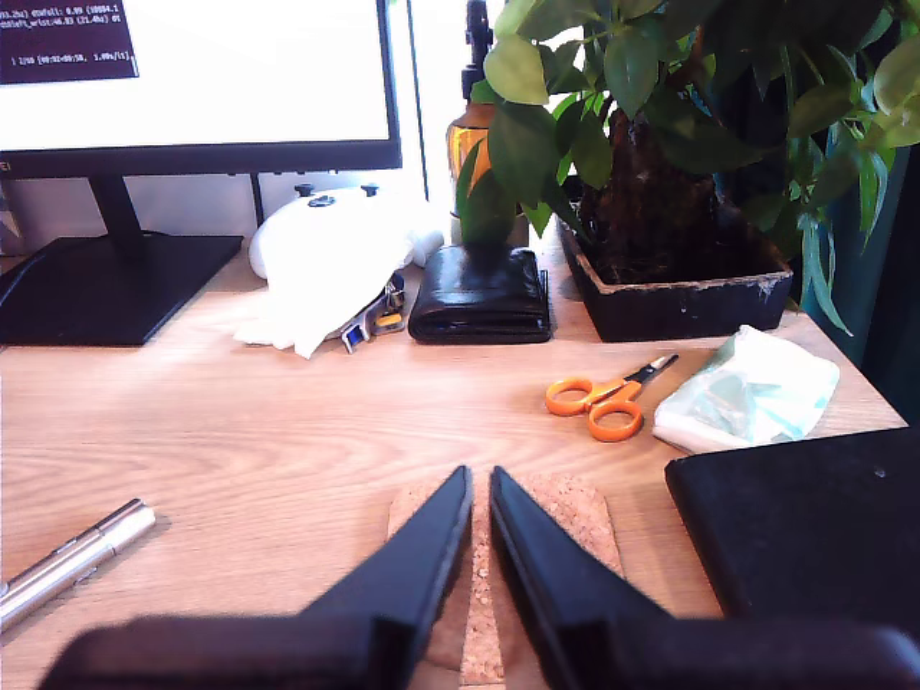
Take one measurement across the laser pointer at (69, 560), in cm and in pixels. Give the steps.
Real span ≈ 1.6 cm
Opposite edges: (61, 548), (81, 579)
Apparent span = √((81 − 61)² + (579 − 548)²) = 37 px
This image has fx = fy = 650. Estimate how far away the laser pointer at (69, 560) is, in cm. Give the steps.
Distance = focal length × real span ÷ apparent span = 650 × 1.6 ÷ 37 = 28.1 cm
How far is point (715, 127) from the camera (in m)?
0.375
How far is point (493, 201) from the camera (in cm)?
47.6
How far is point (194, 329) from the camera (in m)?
0.465
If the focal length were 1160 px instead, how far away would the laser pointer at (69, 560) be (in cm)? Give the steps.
Distance = focal length × real span ÷ apparent span = 1160 × 1.6 ÷ 37 = 50.2 cm
